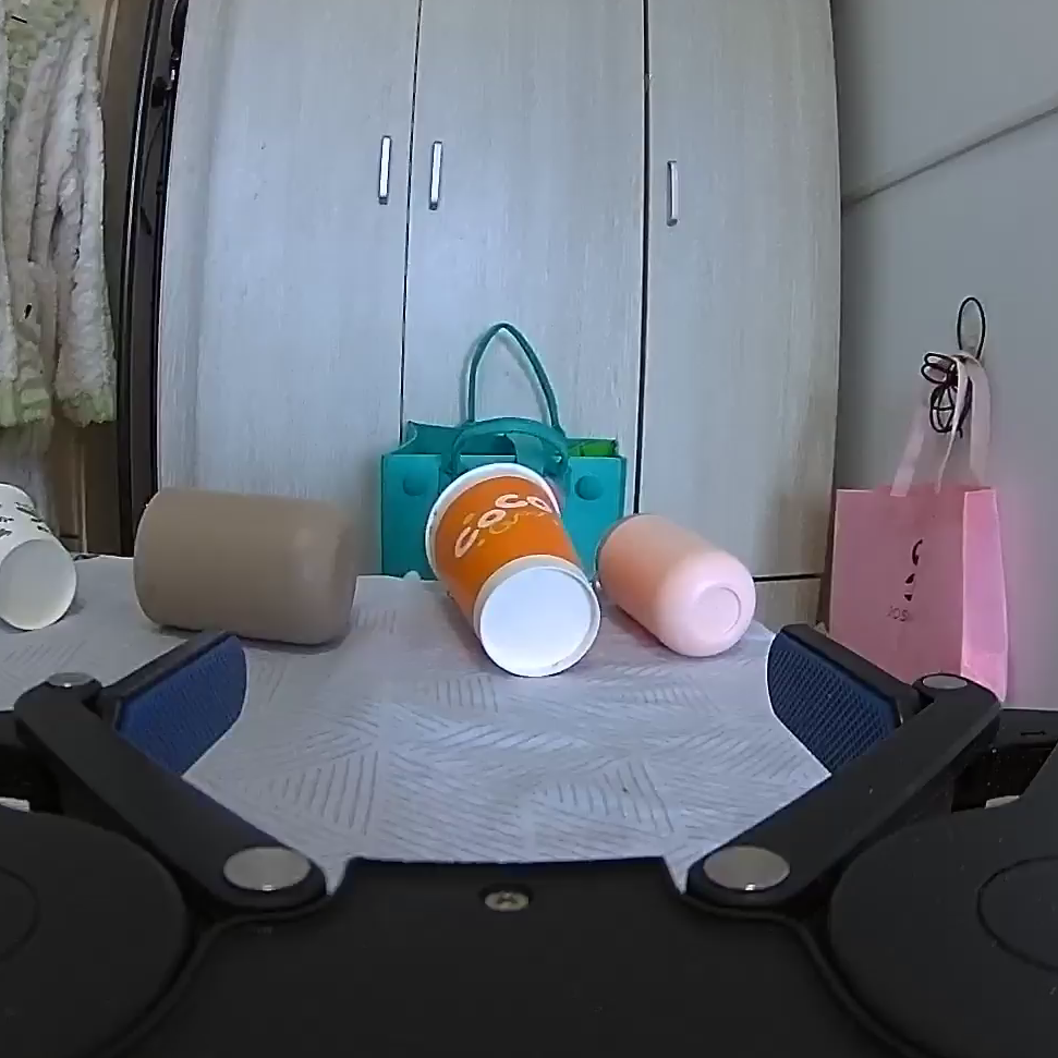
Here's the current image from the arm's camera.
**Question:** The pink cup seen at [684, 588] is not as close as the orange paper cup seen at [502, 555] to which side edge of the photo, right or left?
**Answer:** left

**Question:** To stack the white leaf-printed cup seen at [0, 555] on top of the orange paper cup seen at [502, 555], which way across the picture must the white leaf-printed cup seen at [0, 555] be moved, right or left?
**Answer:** right

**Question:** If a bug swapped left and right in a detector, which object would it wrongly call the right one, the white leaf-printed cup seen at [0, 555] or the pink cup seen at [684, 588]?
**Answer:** the white leaf-printed cup

